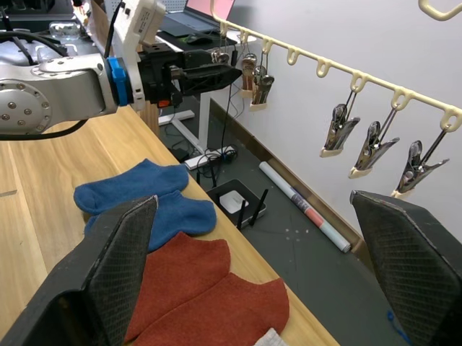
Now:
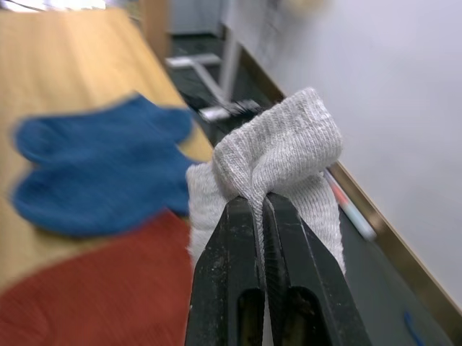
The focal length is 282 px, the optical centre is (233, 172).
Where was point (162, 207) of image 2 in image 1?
[176, 232]
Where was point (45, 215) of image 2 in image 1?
hidden
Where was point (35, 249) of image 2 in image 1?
hidden
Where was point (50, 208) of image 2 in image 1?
hidden
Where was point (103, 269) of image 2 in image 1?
[147, 273]
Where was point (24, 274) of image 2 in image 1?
hidden
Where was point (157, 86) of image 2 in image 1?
[158, 152]
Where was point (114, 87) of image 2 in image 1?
[128, 157]
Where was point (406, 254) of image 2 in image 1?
hidden
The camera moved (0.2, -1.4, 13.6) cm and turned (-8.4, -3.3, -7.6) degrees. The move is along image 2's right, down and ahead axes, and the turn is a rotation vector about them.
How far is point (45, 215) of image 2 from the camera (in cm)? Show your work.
Match in image 1: hidden, so can't triangulate
Depth ≈ 19.8 cm
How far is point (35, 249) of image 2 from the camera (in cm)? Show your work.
Match in image 1: hidden, so can't triangulate
Depth ≈ 19.6 cm
